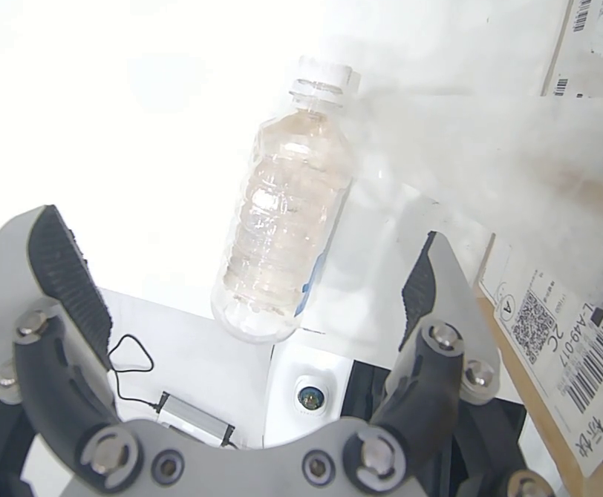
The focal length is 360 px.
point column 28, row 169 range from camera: 27.6 cm
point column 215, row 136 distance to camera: 24.5 cm
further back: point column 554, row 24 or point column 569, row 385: point column 554, row 24
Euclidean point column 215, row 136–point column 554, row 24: 21.1 cm
